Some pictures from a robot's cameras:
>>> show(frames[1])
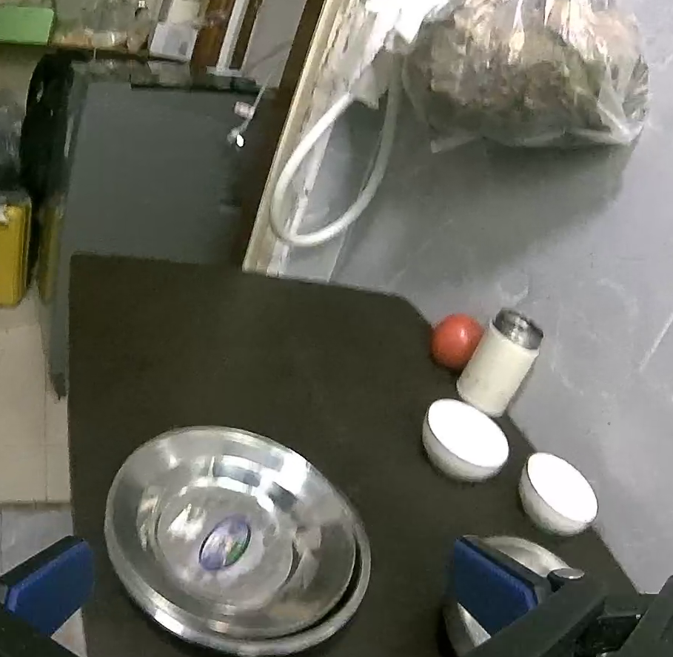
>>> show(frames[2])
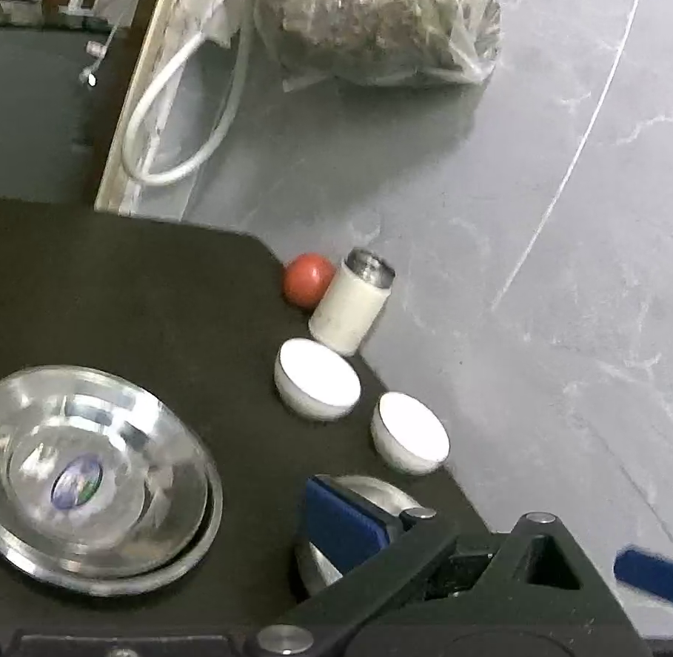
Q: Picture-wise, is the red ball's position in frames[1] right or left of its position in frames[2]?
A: right
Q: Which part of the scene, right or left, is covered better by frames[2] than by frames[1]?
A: right
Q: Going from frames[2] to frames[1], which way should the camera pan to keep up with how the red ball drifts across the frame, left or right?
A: right
